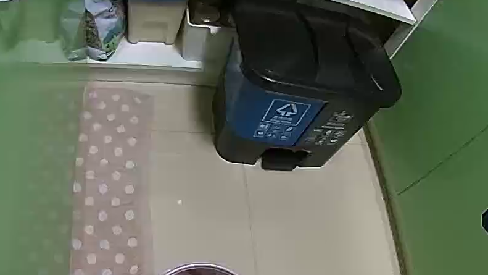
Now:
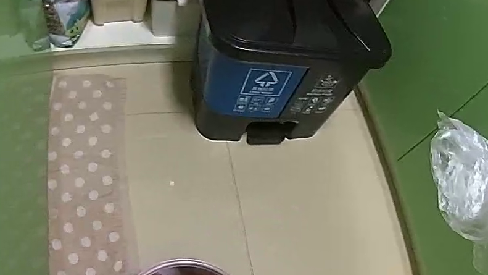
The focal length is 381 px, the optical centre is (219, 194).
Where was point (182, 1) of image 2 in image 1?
[214, 30]
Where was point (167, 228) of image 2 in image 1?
[182, 239]
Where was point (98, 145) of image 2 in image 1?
[123, 156]
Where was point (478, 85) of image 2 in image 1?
[478, 128]
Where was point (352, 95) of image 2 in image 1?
[361, 131]
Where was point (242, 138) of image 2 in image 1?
[257, 163]
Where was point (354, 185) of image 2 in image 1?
[357, 214]
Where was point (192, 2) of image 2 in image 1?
[223, 32]
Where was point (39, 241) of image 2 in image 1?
[61, 240]
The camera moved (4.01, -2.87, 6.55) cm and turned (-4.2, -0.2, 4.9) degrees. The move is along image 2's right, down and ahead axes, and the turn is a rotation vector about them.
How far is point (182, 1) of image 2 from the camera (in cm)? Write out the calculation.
Match in image 1: (214, 30)
Lens distortion: too large to triangulate
Depth ≈ 85.9 cm
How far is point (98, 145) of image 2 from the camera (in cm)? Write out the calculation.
Match in image 1: (123, 156)
Lens distortion: too large to triangulate
Depth ≈ 91.6 cm
